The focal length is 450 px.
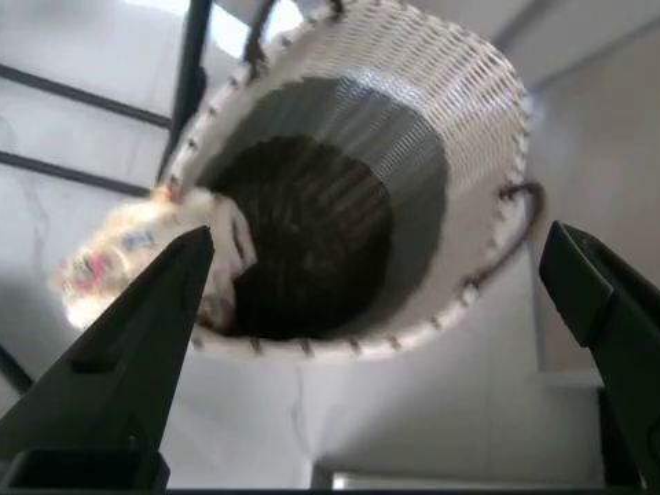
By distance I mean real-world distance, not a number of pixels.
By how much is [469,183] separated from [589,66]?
78.5 cm

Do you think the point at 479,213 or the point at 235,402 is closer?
the point at 479,213

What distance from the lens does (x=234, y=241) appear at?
380mm

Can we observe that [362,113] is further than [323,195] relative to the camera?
No

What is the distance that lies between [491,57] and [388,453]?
700 mm

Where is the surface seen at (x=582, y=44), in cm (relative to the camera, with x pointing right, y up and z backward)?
(61.0, 49.1, -104.5)

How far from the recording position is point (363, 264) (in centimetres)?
81.2

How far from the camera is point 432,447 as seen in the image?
878mm

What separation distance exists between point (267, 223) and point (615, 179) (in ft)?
2.58

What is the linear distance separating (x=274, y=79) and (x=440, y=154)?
30.2cm

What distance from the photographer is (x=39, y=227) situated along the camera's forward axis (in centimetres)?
68.9

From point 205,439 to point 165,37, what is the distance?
72.1 centimetres

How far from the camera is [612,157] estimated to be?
1.00m

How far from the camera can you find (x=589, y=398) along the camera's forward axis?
1085 millimetres

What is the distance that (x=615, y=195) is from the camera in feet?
3.19

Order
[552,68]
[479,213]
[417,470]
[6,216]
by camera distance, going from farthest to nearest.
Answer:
1. [552,68]
2. [417,470]
3. [6,216]
4. [479,213]

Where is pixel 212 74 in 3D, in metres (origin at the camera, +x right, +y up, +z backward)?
(-0.226, 0.333, -0.860)

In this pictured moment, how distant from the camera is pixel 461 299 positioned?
1.348ft

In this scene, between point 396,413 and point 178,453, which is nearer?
point 178,453

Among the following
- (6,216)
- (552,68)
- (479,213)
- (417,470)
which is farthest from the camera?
(552,68)

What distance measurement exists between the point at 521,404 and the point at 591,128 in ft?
2.25

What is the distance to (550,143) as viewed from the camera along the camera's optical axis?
1152 mm

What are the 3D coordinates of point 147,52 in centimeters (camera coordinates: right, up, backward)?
(-33.5, 35.8, -82.2)
